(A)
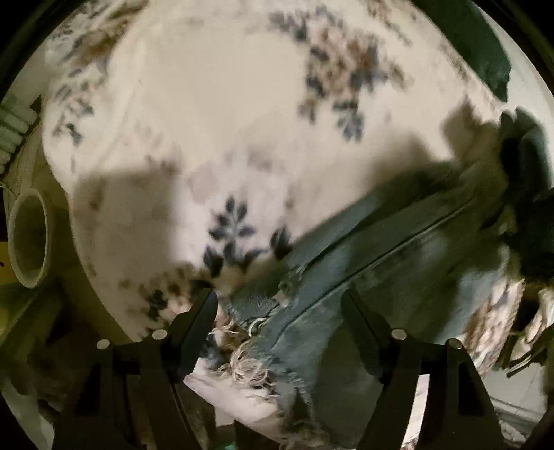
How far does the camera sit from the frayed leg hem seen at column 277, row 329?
15.5 centimeters
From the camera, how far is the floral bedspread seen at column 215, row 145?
14.4 centimeters
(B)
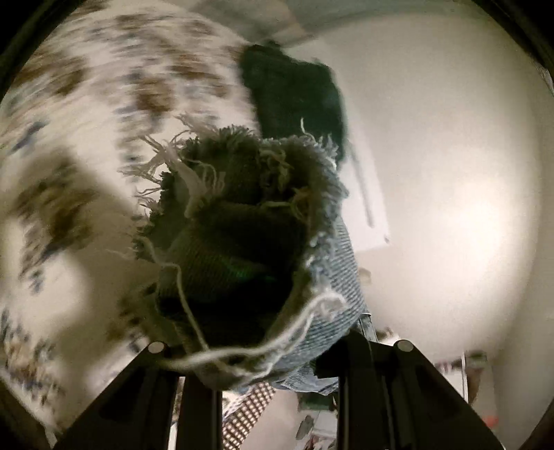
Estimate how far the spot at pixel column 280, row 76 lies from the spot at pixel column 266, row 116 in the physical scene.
30.3 centimeters
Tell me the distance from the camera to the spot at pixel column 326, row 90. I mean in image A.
15.4 centimeters
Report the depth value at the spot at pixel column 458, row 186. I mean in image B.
111.1 centimeters
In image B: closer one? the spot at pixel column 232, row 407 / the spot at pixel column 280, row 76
The spot at pixel column 232, row 407
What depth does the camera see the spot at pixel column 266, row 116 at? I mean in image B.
106.3 centimeters
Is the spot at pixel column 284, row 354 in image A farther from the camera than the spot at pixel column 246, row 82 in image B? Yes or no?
No
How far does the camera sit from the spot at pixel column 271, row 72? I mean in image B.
99.8 centimeters
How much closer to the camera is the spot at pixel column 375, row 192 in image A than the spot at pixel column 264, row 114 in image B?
89.4 centimeters
